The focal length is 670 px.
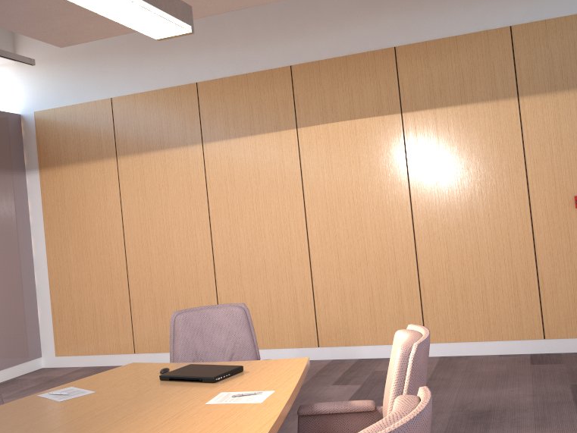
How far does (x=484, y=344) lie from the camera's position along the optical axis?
6.36 metres

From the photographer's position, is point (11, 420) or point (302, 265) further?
point (302, 265)

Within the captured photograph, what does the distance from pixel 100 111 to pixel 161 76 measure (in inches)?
34.2

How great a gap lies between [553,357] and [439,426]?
210 centimetres

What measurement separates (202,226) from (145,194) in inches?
31.2

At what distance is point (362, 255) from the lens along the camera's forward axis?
672 centimetres

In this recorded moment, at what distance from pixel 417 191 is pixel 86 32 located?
333 cm

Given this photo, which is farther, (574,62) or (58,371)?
(58,371)

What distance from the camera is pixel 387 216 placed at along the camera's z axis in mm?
6627

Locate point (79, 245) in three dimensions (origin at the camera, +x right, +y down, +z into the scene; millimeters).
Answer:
(-2429, 333, 7820)

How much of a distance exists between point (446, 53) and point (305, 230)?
2.23 metres

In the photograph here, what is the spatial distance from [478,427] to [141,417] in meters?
2.59

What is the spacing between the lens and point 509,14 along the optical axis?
622 centimetres

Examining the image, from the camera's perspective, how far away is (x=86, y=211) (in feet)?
25.5

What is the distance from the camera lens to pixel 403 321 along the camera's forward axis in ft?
21.6

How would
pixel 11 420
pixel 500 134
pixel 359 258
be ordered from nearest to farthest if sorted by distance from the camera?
pixel 11 420 < pixel 500 134 < pixel 359 258

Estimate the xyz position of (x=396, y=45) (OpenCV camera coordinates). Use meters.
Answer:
(1.06, -1.68, 6.57)

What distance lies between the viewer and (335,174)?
679cm

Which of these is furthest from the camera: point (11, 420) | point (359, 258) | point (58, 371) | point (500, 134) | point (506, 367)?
point (58, 371)

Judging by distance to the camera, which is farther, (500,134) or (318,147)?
(318,147)

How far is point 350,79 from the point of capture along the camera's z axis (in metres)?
6.72

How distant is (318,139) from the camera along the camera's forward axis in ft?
22.5

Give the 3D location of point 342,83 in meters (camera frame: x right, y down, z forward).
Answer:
(0.54, -1.34, 6.75)
